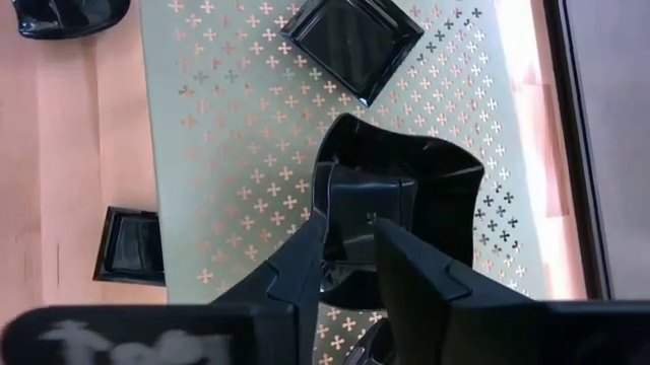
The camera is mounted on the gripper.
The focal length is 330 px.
Which lies at the greater depth: the plate near (446, 193) or the spot at (88, 60)? Answer: the spot at (88, 60)
So how far away from us is the spot at (492, 56) in this picture? Answer: 22.4 cm
Is the spot at (567, 276) nearer to the camera than the spot at (172, 238), or the other way round? Answer: the spot at (172, 238)
Can you measure the plate near (446, 193) to the spot at (273, 101)? Answer: 10.8 cm
Estimate depth: the spot at (273, 101). Answer: 18.4 cm
Compute the norm of the vector from the spot at (382, 132) to the spot at (172, 238). Answer: 11.6 cm
